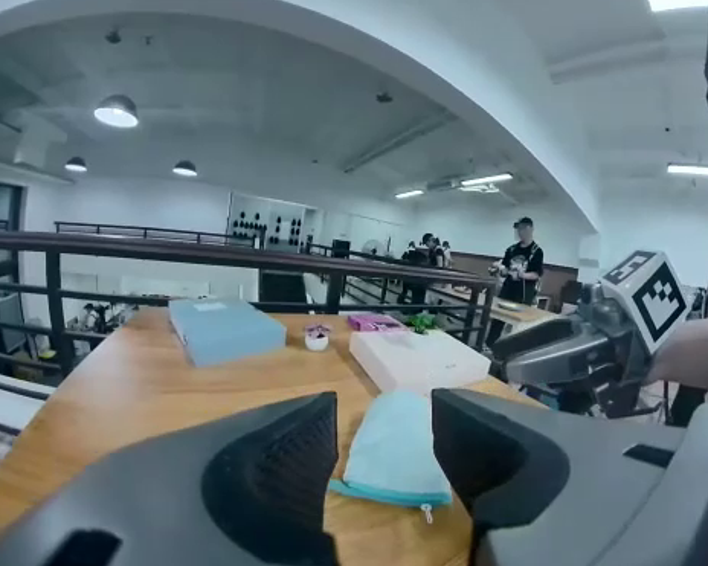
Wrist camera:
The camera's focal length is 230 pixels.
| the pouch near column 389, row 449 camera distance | 29 centimetres |
